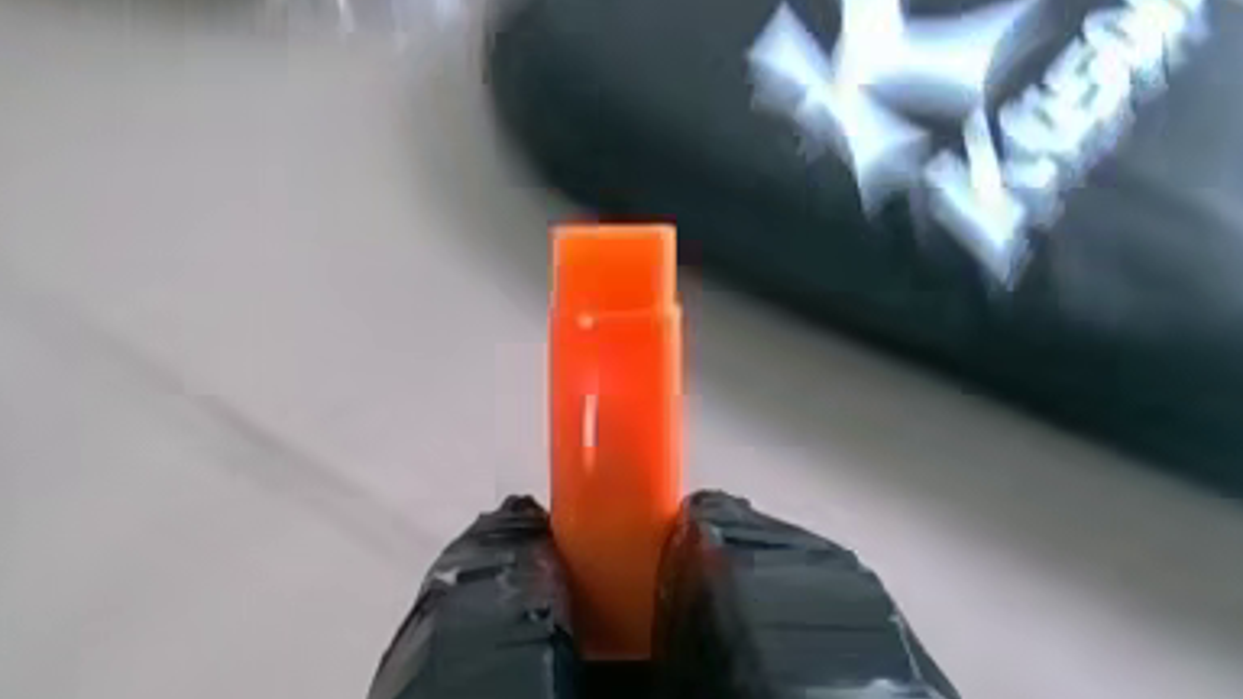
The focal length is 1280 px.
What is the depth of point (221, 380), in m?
0.348
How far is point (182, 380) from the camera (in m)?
0.349
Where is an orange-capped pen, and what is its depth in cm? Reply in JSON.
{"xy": [613, 347], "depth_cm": 9.1}
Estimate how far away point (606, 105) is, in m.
0.377
